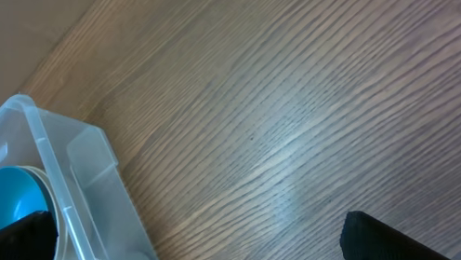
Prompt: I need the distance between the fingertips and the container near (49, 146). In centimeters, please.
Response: 27.0

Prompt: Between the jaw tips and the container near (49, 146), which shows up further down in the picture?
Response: the jaw tips

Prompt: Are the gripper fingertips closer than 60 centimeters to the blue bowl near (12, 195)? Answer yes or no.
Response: yes

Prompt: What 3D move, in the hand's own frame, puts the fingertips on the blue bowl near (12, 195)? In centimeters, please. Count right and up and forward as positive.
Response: -26.5, -21.0, 27.4

